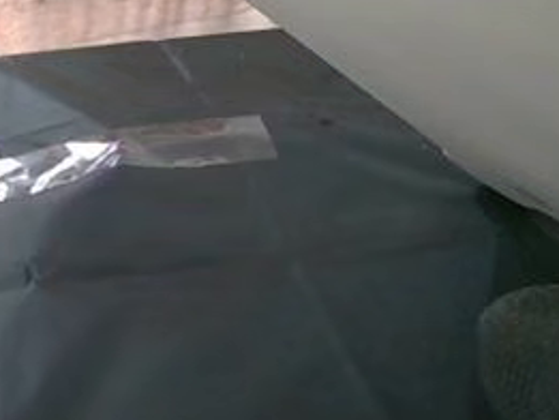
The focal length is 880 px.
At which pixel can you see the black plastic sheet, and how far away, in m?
(206, 365), 0.343 m

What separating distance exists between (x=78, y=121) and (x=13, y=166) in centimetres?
7.2

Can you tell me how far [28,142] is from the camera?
21.05 inches

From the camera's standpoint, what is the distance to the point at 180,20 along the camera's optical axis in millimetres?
1078

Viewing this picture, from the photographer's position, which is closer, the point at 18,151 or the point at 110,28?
the point at 18,151

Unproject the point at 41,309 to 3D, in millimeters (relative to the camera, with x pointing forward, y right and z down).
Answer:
(373, -105, 44)

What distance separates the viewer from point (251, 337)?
36.0cm

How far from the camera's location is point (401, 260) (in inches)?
16.39

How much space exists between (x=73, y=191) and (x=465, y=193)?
0.688ft

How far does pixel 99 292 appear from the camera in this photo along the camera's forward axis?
0.39 m

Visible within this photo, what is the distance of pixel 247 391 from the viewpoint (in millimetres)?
331

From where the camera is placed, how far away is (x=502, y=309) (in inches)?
4.05

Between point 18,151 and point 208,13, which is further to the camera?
point 208,13

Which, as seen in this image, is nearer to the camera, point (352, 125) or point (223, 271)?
point (223, 271)

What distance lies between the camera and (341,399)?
12.93 inches

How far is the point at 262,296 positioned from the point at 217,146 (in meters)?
0.17

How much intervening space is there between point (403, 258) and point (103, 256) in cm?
14.1

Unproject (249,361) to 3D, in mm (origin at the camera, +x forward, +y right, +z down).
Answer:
(347, -13, 60)
